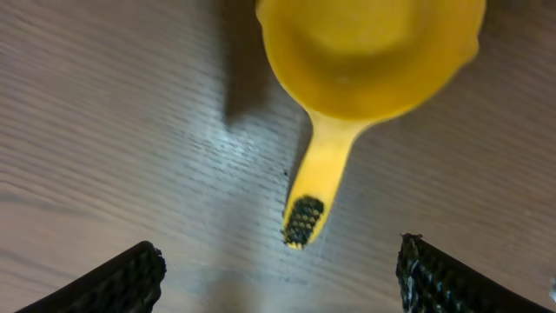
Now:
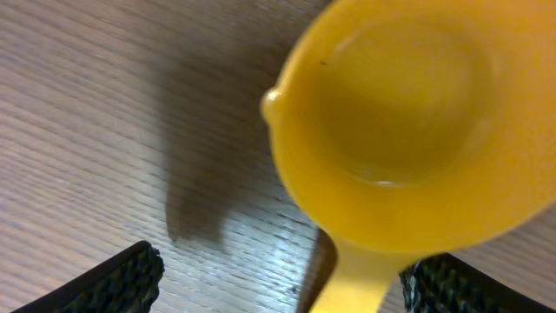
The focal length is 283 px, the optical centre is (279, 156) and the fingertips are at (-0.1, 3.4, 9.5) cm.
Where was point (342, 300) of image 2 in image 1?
[316, 165]
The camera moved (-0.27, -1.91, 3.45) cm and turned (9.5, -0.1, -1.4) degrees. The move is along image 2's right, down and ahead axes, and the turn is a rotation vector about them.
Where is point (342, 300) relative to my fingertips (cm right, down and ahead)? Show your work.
Match in image 1: (316, 165)
Lens distortion: small
Corrected for the turn = (316, 165) rotated by (-9.5, 0.1, 1.4) degrees = (316, 214)
Shift in y = 214 - 300 = -86 px
Pixels from centre = 214 - 156 = 58 px
Depth = (focal length × move down - pixels from centre × move ahead) / shift = (283 × (-1.91) - 58 × 3.45) / (-86) = (-540.53 - 200.1) / (-86) = -740.63 / (-86) = 8.6 cm
Right of the camera = (x - centre x) × depth / focal length = (342 - 279) × 8.6 / 283 = 1.9 cm
Down from the camera = (y - centre y) × depth / focal length = (300 - 156) × 8.6 / 283 = 4.4 cm
From the fingertips = (right, down, depth) - fingertips = (1.9, 4.4, 8.6) - (-0.1, 3.4, 9.5) = (2.0, 1.0, -0.9) cm
Between the fingers? maybe
